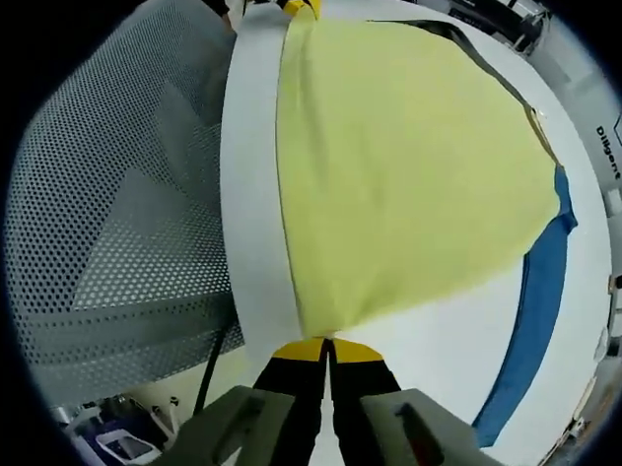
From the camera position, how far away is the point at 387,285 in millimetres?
121

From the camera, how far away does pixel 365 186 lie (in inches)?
5.11

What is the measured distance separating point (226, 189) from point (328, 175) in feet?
0.237

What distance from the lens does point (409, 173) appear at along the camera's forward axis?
129 mm

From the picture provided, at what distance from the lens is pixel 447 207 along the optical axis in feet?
0.403

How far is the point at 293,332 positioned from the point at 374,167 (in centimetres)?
11.9

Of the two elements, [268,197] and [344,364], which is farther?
[268,197]

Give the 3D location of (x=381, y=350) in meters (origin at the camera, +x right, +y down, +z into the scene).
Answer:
(0.045, 0.075, 0.113)

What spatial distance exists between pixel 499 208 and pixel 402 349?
0.140 meters

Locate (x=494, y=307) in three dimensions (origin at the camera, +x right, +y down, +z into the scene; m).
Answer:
(0.149, 0.059, 0.112)

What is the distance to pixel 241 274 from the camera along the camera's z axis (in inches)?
4.94

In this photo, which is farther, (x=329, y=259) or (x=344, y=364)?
(x=329, y=259)

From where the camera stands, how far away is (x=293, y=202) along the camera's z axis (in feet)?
0.437

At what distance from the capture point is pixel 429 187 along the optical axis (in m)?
0.126

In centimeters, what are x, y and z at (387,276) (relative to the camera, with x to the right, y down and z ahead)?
(4.8, 2.7, 12.2)

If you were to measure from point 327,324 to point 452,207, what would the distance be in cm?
11.8

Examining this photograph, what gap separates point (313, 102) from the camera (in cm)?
14.4

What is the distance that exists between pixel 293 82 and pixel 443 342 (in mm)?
248

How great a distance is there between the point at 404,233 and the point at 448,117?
0.127 meters

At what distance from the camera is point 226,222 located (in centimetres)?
13.2
